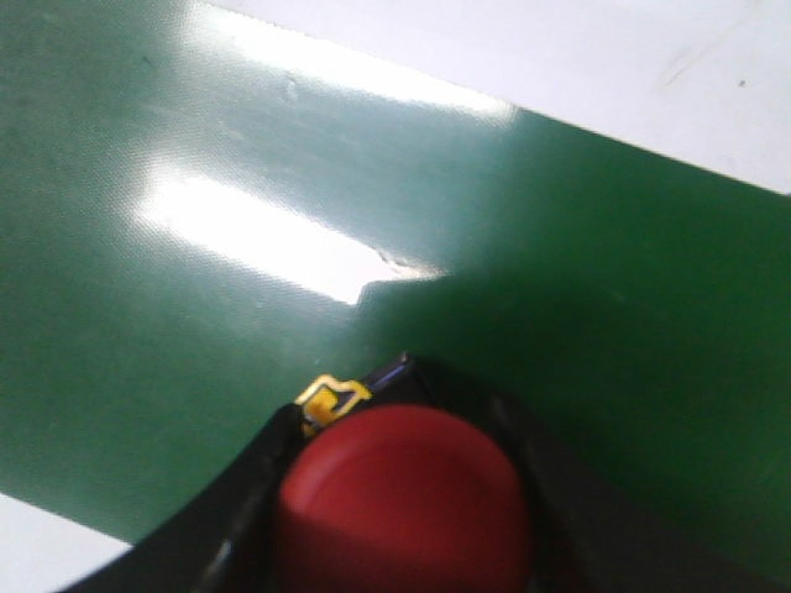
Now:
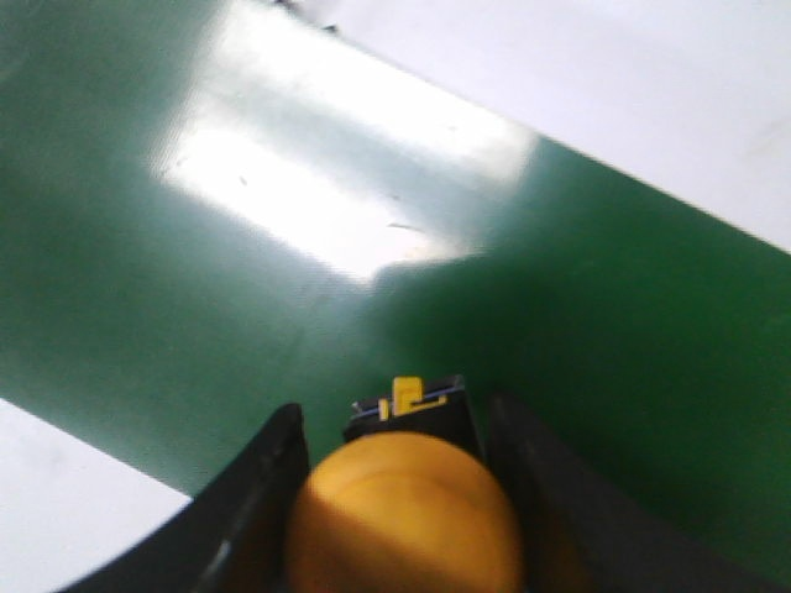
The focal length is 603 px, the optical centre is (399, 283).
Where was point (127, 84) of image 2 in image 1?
out of view
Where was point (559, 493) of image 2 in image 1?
on the gripper
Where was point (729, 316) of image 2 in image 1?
[625, 247]
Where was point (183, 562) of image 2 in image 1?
on the gripper
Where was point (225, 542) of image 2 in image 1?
on the gripper
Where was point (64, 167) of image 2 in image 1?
out of view
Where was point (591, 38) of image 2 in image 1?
out of view
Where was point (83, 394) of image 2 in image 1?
out of view
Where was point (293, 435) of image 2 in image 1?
on the gripper
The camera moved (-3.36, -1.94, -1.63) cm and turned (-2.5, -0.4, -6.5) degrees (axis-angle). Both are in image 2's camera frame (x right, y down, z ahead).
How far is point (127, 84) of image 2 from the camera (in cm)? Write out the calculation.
Match in image 1: out of view, so can't triangulate
Estimated depth ≈ 19.0 cm
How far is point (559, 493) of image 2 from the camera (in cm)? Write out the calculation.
Match in image 1: it moves with the camera, so can't triangulate
Estimated depth ≈ 8.0 cm
